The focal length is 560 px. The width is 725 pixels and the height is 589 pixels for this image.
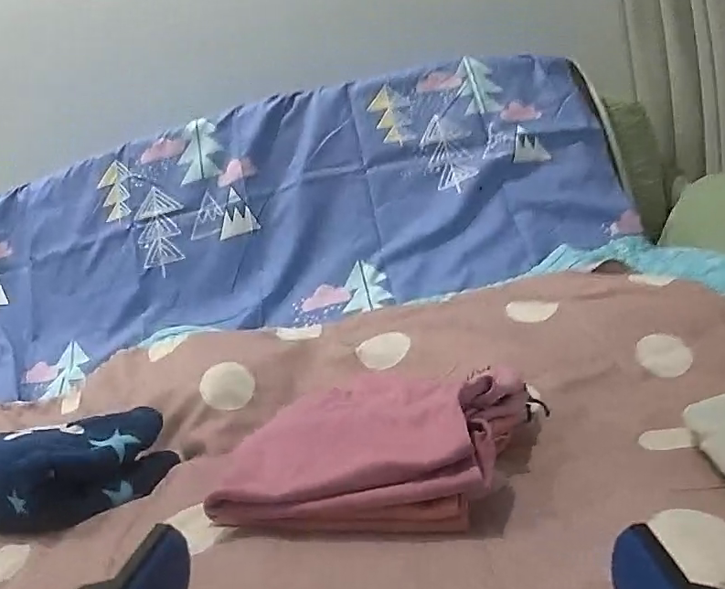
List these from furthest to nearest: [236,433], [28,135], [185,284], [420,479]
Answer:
[28,135] → [185,284] → [236,433] → [420,479]

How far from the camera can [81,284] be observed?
105.3 centimetres

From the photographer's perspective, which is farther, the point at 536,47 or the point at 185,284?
the point at 536,47

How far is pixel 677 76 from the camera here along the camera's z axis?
114.5cm

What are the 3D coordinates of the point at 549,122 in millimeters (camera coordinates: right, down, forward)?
(380, -367, 1088)

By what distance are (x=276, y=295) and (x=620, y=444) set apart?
717mm

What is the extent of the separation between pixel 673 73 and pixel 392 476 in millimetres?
1288

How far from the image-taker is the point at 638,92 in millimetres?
1301

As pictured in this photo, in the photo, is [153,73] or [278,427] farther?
[153,73]

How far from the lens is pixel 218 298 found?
103.9 cm

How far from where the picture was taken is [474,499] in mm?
353

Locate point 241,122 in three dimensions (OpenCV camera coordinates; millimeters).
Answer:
(-246, -355, 1097)

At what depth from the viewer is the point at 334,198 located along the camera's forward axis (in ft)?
3.544

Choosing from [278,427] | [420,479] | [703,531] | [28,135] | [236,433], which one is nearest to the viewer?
[703,531]

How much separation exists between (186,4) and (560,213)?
0.964 m

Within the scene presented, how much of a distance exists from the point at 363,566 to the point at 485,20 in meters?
1.280

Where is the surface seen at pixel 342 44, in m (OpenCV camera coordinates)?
(-0.052, -0.580, 1.211)

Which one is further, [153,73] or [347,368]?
[153,73]

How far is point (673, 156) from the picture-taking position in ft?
4.088

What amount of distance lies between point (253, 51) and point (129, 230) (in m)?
0.491

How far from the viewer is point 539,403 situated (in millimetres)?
536

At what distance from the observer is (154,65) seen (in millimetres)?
1177

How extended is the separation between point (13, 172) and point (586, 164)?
51.49 inches
